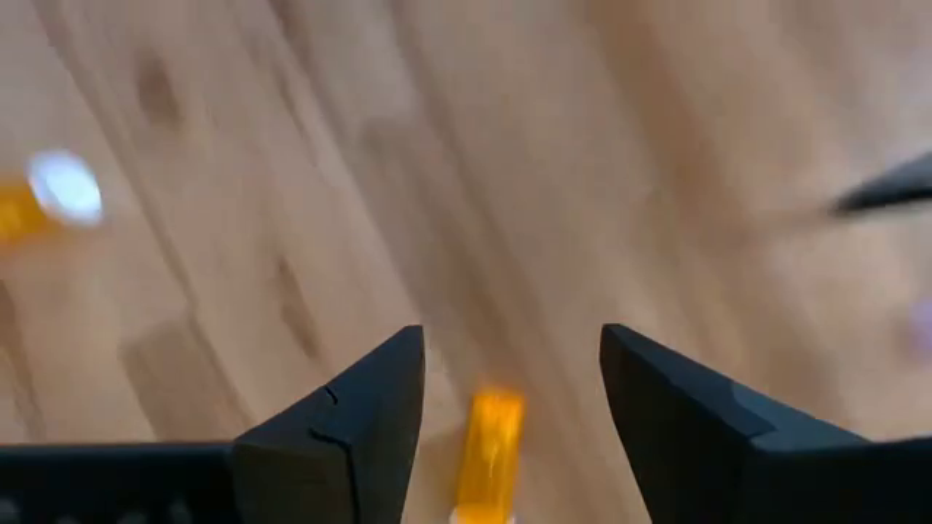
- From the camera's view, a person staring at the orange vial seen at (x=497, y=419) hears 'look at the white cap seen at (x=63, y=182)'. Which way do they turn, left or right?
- left
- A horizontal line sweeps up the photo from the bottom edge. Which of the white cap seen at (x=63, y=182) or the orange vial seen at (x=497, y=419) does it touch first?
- the orange vial
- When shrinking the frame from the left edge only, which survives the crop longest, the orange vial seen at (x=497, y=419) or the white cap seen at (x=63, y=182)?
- the orange vial
